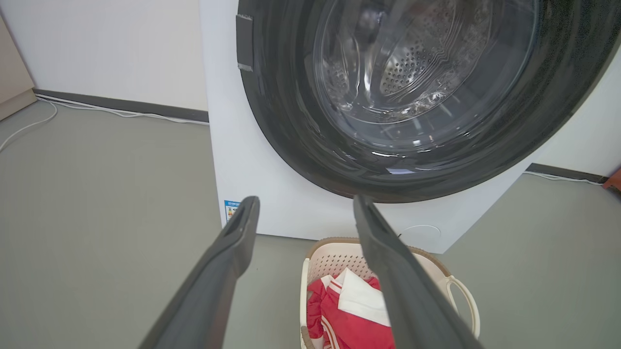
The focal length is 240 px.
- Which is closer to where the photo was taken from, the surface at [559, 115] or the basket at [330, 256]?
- the surface at [559, 115]
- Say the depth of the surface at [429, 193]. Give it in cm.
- around 43.6 centimeters
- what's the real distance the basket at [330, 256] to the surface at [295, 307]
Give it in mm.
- around 136 millimeters
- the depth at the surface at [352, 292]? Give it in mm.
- around 407 millimeters
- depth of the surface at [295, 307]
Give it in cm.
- around 49.3 centimeters
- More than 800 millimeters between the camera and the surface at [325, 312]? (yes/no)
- no
